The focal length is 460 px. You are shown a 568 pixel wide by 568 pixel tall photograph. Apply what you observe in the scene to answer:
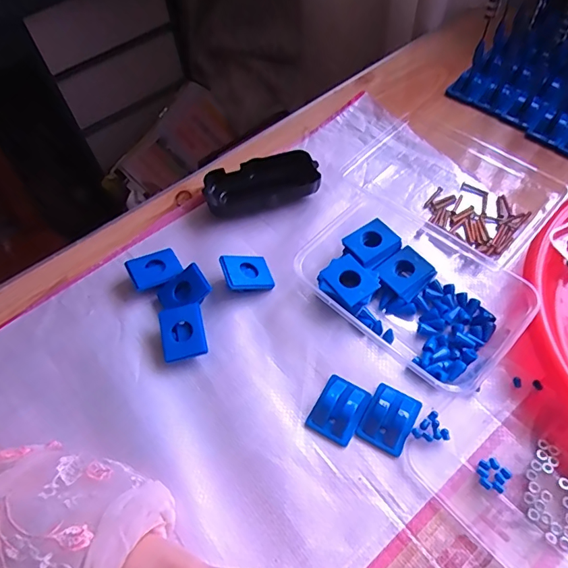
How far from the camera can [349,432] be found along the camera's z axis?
0.329m

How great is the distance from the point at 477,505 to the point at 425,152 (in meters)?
0.339

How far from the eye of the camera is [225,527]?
303mm

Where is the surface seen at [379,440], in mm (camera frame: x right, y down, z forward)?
(68, 111, 325)

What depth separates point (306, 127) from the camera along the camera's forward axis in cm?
52.3

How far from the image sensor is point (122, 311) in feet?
1.308

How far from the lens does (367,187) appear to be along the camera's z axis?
0.460m

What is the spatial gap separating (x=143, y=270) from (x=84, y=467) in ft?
0.568

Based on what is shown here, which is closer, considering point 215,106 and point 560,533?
point 560,533

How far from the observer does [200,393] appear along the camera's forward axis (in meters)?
0.354

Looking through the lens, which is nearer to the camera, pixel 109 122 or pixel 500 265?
pixel 500 265

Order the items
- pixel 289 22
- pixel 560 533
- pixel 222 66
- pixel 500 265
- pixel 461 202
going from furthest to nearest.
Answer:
pixel 222 66 > pixel 289 22 > pixel 461 202 > pixel 500 265 > pixel 560 533

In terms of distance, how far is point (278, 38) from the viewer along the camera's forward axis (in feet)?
3.626

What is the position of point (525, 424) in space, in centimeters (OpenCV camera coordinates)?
(17.2, 10.0, 32.7)

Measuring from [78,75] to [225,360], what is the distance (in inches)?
37.24

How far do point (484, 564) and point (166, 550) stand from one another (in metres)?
0.192

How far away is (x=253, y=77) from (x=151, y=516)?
3.695ft

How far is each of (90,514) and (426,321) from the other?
0.886 ft

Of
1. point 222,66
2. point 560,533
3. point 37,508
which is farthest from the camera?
point 222,66

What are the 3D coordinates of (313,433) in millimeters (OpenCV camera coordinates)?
(21, 108, 333)

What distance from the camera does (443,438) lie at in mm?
320

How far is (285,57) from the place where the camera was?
112.1 cm
